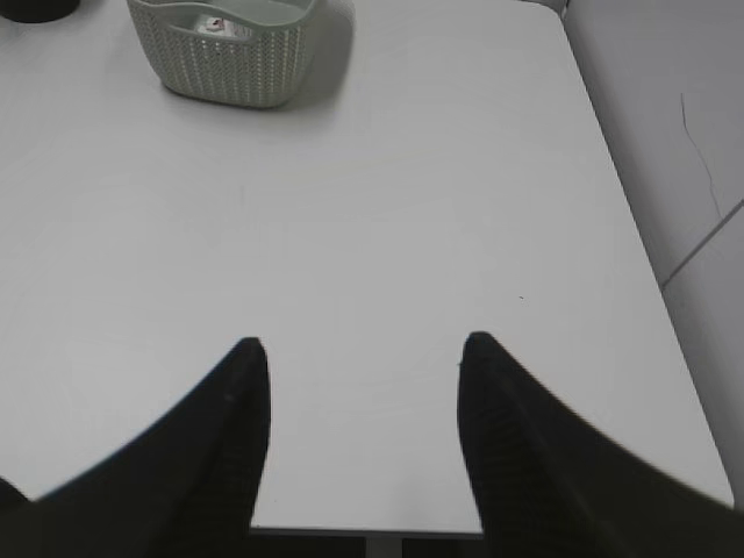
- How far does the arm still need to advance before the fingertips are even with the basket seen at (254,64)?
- 38cm
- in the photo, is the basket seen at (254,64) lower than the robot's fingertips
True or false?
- false
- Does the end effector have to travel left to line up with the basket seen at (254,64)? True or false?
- true
